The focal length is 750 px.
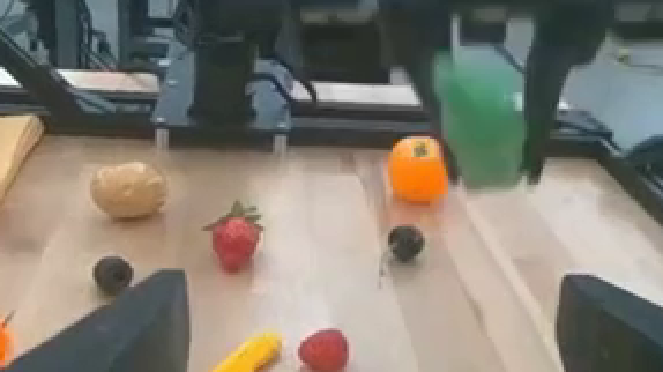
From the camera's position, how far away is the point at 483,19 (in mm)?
323

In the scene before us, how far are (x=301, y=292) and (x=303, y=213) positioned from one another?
11.0 cm

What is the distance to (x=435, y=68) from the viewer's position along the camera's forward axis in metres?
0.323

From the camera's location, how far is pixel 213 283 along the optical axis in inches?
19.07

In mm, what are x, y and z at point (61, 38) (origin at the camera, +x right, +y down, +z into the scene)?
(-712, -388, 1934)

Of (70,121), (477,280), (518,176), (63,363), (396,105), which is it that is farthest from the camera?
(396,105)

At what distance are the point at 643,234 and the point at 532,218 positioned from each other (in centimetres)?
8.8

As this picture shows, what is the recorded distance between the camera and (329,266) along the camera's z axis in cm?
51.6

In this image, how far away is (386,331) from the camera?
0.457 metres

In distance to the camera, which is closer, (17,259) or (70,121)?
(17,259)

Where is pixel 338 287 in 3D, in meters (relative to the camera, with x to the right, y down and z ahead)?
(0.004, 0.067, 0.494)

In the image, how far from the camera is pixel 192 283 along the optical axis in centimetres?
48.2

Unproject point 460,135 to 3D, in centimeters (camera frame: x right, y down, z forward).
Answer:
(5.3, -2.1, 31.2)

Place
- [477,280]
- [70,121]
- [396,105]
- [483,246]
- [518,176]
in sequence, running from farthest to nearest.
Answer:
[396,105] > [70,121] > [483,246] > [477,280] > [518,176]

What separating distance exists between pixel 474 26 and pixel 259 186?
326mm

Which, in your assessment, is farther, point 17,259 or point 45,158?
point 45,158

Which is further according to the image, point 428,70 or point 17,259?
point 17,259

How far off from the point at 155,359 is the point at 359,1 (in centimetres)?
26.4

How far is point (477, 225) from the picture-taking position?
59.6cm

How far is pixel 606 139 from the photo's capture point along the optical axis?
2.433ft

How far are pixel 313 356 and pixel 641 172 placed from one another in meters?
0.408

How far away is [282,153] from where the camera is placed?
68.5 cm

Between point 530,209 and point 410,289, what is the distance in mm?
180
